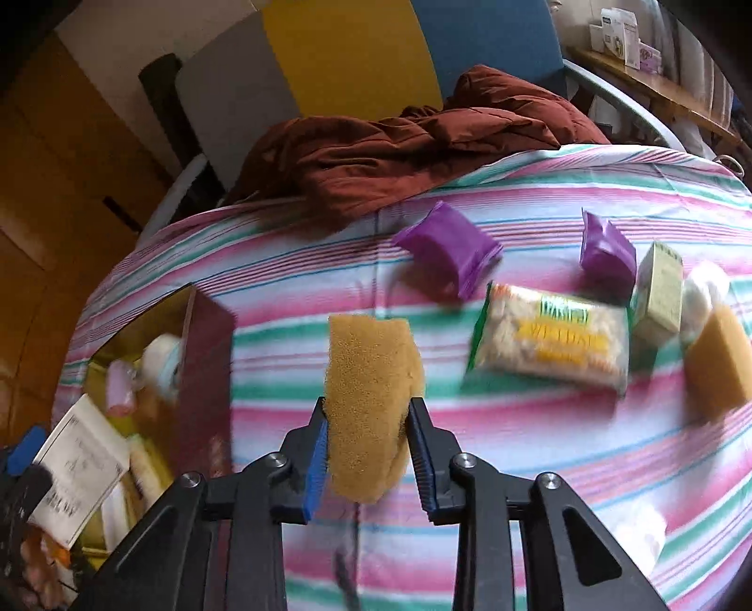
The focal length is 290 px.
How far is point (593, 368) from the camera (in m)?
0.124
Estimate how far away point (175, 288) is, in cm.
31.6
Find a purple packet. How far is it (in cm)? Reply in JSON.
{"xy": [445, 240], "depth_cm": 17.8}
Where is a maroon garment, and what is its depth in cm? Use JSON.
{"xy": [351, 166], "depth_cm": 22.3}
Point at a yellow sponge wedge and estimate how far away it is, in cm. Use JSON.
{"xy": [374, 372], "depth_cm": 10.2}
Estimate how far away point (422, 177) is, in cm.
22.7
